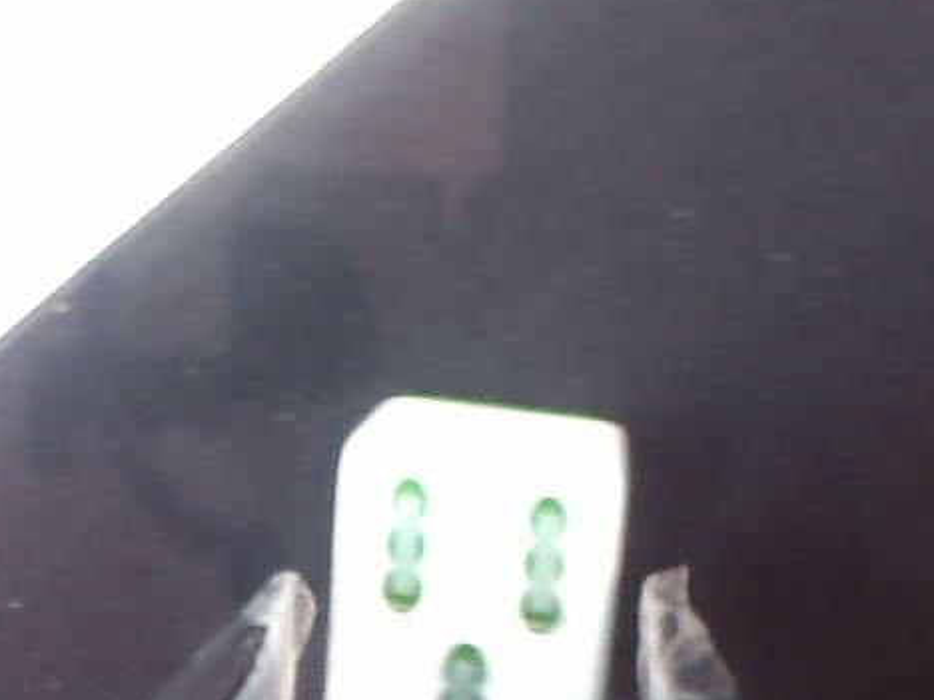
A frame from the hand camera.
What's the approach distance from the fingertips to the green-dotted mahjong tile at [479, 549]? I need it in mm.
13 mm
